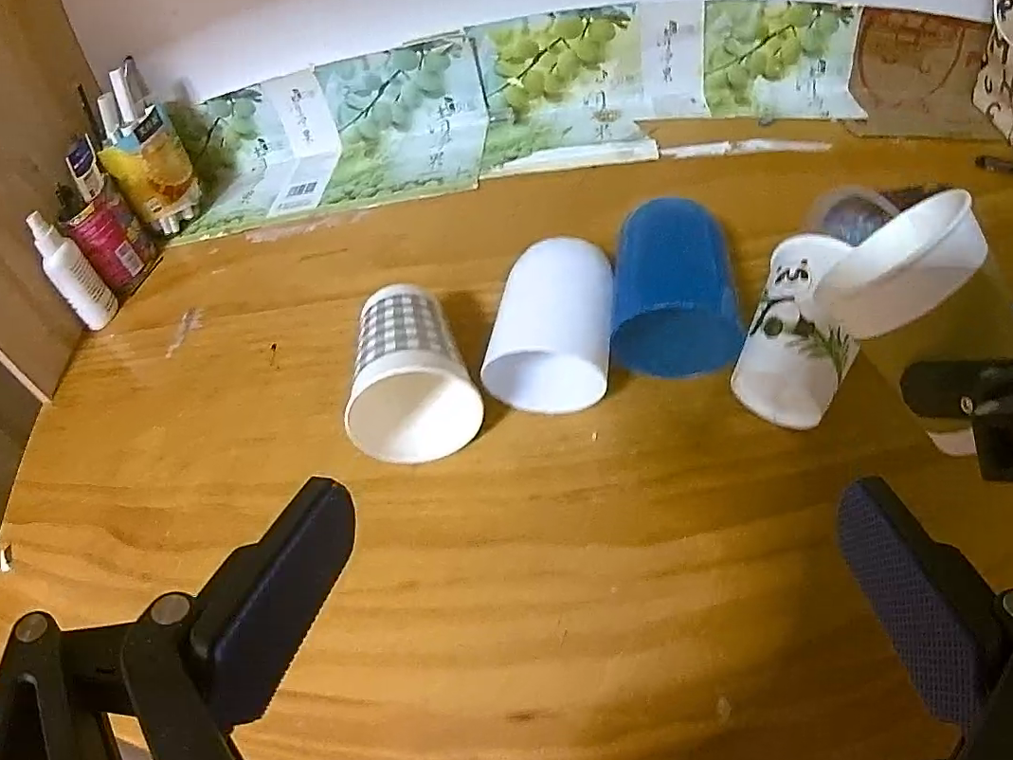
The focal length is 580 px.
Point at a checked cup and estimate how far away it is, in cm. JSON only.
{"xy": [409, 375], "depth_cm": 27.3}
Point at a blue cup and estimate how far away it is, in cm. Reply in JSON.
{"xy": [675, 290], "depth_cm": 29.8}
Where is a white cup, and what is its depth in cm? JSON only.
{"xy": [551, 328], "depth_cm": 29.5}
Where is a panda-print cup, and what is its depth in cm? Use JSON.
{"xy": [793, 337], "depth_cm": 27.5}
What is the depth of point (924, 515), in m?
0.260
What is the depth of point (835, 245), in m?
0.292
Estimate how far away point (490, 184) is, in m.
0.474
